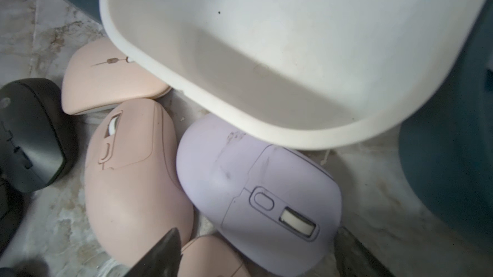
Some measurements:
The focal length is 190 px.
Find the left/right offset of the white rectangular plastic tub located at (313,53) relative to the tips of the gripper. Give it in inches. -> Roughly 1.5 in to the right.
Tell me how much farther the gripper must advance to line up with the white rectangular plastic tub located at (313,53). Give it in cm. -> Approx. 7.8 cm.
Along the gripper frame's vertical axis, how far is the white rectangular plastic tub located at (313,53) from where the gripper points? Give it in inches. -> It's 3.0 in up in the gripper's frame.
